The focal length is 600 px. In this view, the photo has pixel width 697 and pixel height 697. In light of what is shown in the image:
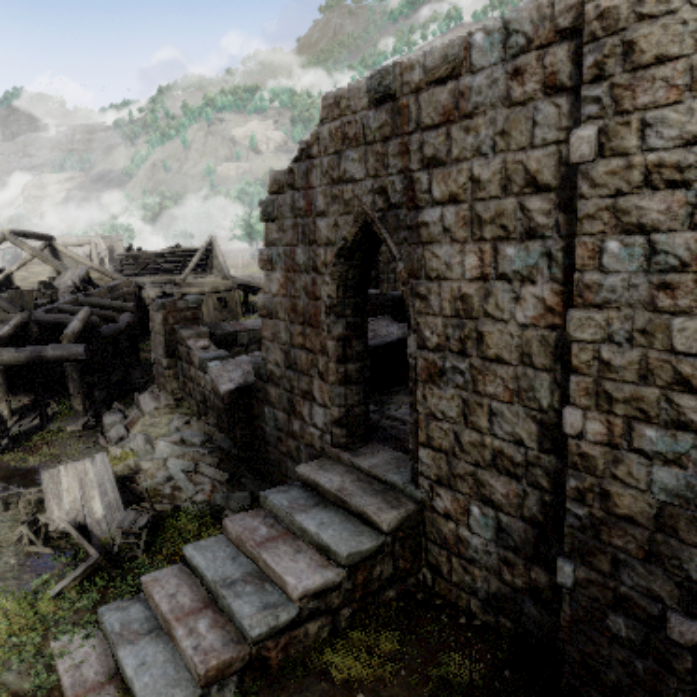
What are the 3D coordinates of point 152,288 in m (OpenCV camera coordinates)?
(-13.44, -4.06, 39.22)

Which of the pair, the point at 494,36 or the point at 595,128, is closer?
the point at 595,128

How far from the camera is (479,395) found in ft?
25.8

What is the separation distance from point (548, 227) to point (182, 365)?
12487 mm

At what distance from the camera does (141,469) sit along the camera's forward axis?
14.0 metres

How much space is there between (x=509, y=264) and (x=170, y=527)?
7763 mm

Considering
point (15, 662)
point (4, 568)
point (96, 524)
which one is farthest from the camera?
point (96, 524)

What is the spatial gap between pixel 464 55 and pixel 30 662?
9743 millimetres

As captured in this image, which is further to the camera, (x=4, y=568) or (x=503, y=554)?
(x=4, y=568)

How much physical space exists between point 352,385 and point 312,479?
173 cm

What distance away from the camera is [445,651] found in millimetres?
7913

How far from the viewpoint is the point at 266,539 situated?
906 centimetres

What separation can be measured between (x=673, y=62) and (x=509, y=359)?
10.8 feet

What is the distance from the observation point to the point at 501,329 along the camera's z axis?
7.42 metres

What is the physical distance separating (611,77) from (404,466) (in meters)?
6.14

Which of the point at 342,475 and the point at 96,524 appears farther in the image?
the point at 96,524

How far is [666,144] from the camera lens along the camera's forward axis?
535 cm

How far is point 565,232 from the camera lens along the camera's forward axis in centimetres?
659

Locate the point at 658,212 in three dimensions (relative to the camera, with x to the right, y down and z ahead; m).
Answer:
(2.51, -1.12, 5.47)

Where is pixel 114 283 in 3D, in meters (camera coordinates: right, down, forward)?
(-12.32, -3.43, 29.96)

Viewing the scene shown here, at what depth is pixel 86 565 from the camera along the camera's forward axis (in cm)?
955

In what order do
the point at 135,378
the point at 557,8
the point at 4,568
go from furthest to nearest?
the point at 135,378 > the point at 4,568 > the point at 557,8

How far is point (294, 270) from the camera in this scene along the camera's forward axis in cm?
1094
